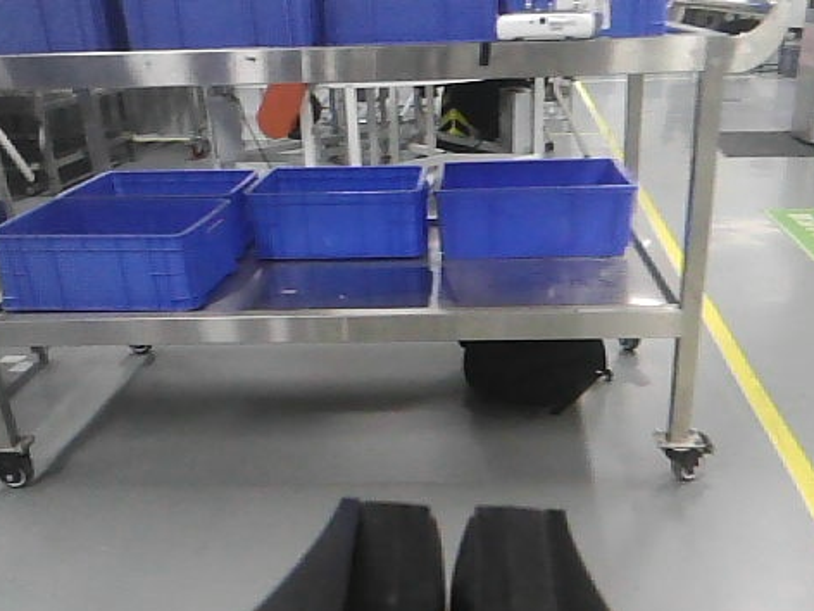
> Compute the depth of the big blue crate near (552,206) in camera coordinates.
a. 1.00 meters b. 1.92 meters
b
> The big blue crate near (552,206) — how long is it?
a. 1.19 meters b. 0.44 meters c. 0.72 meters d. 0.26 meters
b
